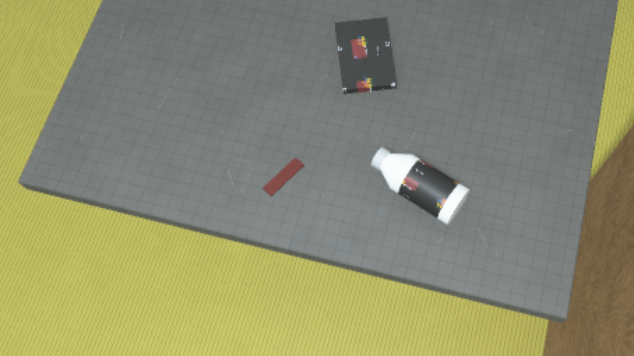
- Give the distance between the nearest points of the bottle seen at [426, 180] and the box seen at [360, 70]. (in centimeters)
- 10.7 cm
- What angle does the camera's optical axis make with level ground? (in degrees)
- 67°
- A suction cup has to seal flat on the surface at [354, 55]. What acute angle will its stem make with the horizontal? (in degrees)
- 90°
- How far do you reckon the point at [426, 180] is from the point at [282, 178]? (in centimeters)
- 20.3 cm
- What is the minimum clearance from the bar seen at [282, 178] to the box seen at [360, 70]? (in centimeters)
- 12.1 cm
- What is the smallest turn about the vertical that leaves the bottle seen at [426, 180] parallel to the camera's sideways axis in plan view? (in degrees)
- 36°
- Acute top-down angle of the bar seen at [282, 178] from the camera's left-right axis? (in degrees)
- 45°
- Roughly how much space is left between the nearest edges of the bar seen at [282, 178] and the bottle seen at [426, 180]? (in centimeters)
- 9.6 cm
